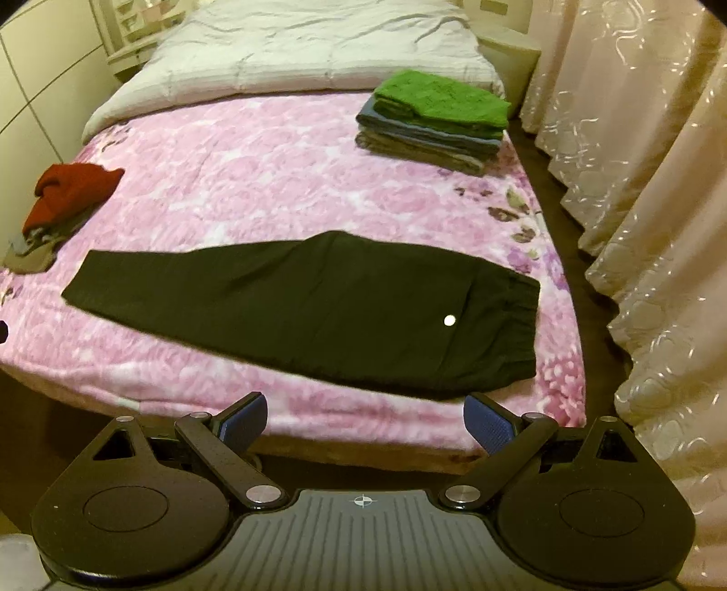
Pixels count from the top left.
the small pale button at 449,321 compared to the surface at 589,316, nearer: small pale button at 449,321
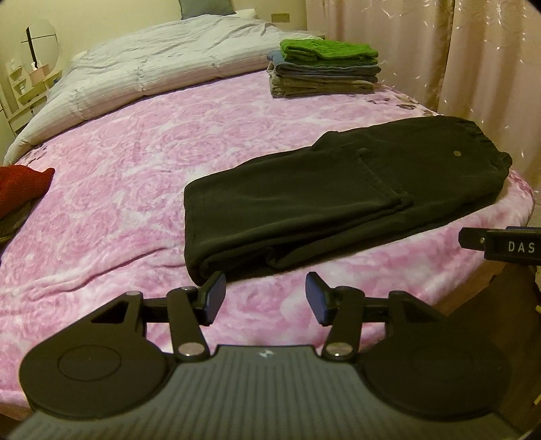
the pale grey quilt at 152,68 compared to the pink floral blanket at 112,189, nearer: pink floral blanket
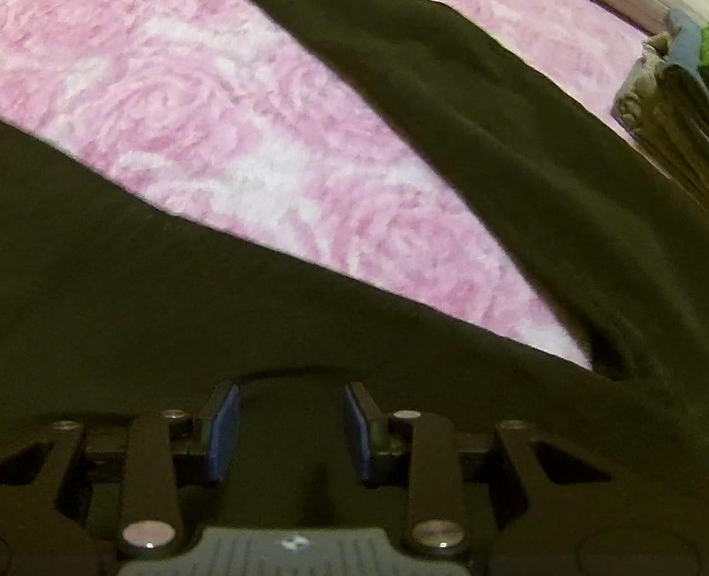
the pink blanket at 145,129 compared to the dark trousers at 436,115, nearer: pink blanket
